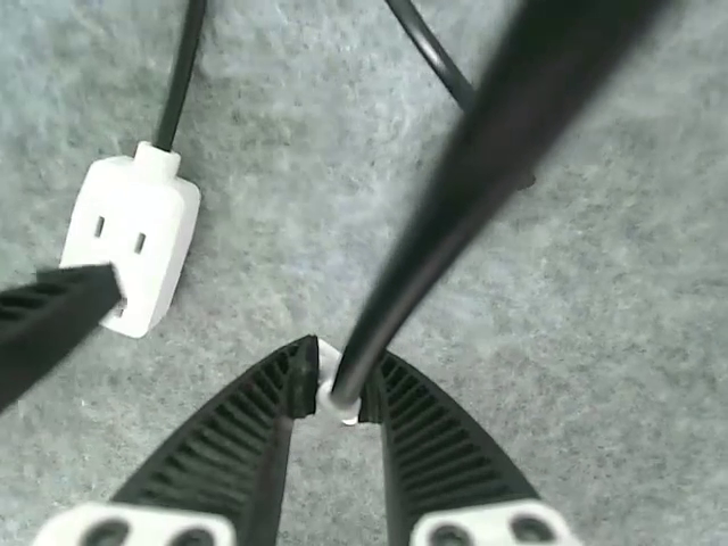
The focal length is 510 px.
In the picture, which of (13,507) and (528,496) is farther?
(13,507)

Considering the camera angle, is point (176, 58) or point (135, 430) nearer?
point (176, 58)

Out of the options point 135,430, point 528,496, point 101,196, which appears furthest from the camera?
point 135,430

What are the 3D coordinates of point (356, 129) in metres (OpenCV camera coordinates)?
(-0.006, -0.044, 0.155)

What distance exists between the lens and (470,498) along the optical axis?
83 mm

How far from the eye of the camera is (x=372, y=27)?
14.5cm

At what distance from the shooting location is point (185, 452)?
8.9cm

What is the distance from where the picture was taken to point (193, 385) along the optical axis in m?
0.19

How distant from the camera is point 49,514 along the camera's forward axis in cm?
21.0

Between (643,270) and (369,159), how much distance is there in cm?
9.7

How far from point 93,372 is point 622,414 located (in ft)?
0.64

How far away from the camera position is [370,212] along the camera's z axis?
0.16 metres

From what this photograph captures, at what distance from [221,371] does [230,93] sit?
0.313ft

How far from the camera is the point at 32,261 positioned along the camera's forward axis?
0.17m

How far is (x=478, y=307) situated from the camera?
17.6 cm

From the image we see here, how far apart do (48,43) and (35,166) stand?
1.46 inches

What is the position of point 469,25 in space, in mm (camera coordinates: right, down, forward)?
(26, -70, 145)

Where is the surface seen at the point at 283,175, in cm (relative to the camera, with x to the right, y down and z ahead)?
(-2.9, -3.1, 16.0)

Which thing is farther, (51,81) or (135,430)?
(135,430)

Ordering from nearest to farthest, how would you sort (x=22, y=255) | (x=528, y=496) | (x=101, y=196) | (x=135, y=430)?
1. (x=528, y=496)
2. (x=101, y=196)
3. (x=22, y=255)
4. (x=135, y=430)

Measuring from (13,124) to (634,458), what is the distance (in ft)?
0.80

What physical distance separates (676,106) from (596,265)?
5.2 cm

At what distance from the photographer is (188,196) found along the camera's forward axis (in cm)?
15.2
